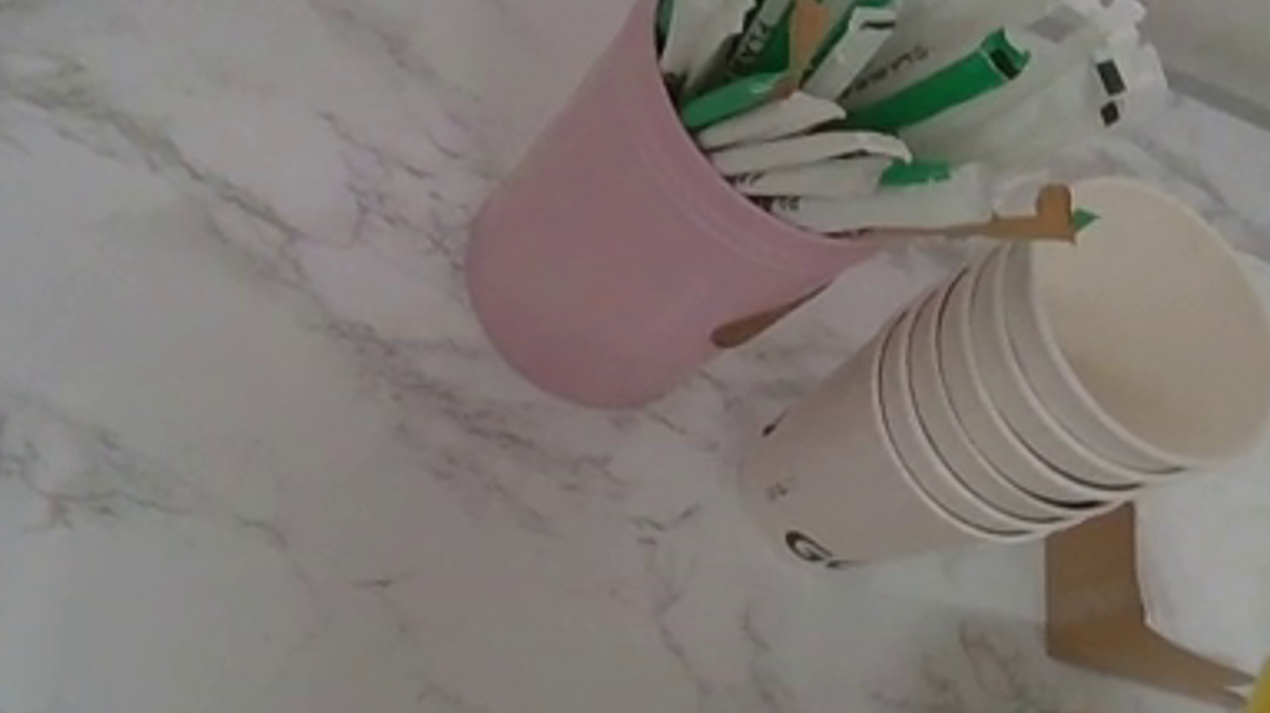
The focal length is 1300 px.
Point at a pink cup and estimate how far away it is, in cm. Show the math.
Position in the image: (625, 263)
Endpoints: (544, 134), (727, 345)
Span in the image = √((727 − 544)² + (345 − 134)²) = 279 px
Actual span ≈ 9.3 cm
Distance = focal length × actual span ÷ span in the image = 1300 × 9.3 ÷ 279 = 43.3 cm
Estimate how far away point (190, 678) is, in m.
0.403
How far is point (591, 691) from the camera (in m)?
0.454
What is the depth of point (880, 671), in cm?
50.5
